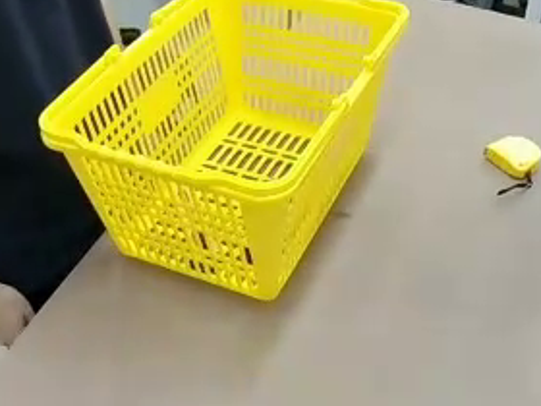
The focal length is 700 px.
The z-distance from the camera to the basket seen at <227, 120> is 36 in.
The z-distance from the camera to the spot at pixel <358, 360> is 25 in.
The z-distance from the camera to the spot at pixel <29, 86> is 30 in.
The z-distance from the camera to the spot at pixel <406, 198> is 32 in.
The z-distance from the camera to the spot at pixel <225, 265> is 26 in.
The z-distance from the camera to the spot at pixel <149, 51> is 29 in.
